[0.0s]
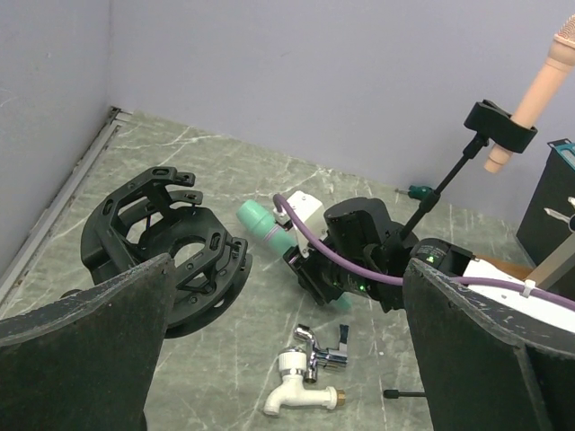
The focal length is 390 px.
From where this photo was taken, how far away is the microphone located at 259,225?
Estimated at 0.650 meters.
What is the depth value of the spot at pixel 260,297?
0.605 meters, roughly.
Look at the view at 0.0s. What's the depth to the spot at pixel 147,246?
About 0.280 meters from the camera.
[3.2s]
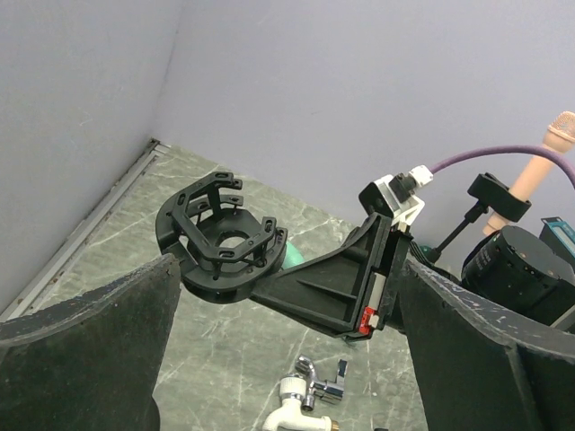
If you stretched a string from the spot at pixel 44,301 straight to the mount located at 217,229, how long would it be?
They're about 0.348 meters apart.
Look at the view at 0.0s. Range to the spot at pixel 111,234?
The spot at pixel 111,234 sits about 0.230 meters away.
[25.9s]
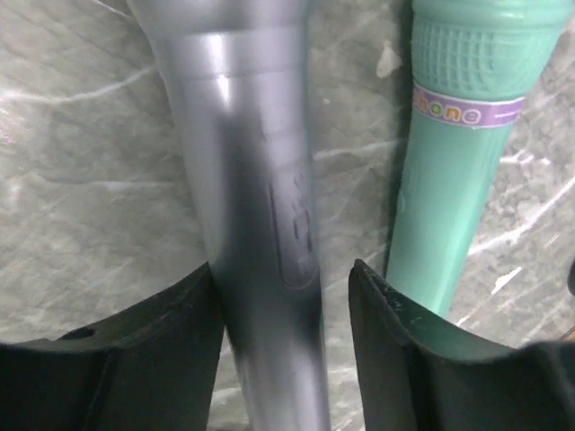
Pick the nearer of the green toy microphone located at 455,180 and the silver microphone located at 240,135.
The silver microphone is closest.
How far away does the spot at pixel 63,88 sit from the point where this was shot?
It's roughly 0.113 meters from the lens.
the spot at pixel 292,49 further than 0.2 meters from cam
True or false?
false
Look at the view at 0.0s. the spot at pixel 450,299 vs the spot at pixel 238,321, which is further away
The spot at pixel 238,321, I'd say.
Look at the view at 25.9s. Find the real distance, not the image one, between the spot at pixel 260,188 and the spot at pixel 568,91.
roughly 0.168 meters
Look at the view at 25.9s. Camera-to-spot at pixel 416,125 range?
The spot at pixel 416,125 sits about 0.137 meters away.
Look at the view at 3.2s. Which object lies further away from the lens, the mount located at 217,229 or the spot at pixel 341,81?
The spot at pixel 341,81, by depth.
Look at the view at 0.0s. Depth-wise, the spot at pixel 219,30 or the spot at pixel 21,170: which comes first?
The spot at pixel 21,170, I think.
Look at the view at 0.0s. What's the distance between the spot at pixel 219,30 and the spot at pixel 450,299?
Roughly 0.734 meters in a straight line.
